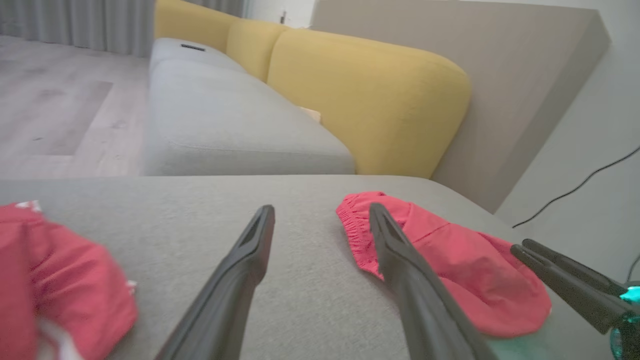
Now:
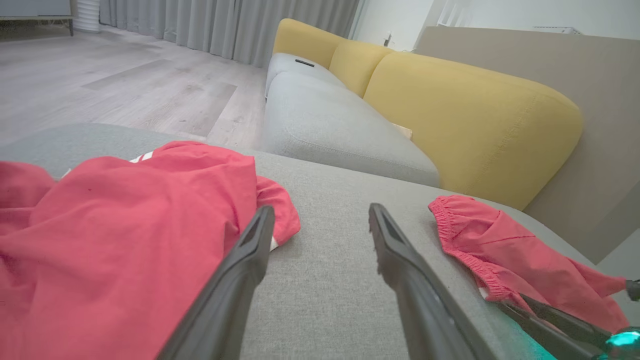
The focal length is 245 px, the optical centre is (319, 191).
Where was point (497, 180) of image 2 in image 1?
[405, 152]
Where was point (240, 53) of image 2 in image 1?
[114, 42]
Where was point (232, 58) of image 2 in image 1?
[105, 49]
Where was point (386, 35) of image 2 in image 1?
[280, 12]
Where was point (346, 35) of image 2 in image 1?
[239, 13]
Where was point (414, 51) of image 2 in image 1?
[310, 27]
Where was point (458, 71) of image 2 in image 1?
[354, 46]
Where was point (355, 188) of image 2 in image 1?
[248, 206]
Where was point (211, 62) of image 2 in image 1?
[75, 57]
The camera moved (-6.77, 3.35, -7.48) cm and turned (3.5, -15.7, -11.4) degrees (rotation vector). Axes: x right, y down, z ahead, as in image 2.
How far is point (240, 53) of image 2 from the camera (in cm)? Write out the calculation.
Match in image 1: (114, 42)
Lens distortion: too large to triangulate
Estimated depth: about 322.5 cm
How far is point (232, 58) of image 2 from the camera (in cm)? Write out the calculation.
Match in image 1: (105, 49)
Lens distortion: too large to triangulate
Estimated depth: about 322.6 cm
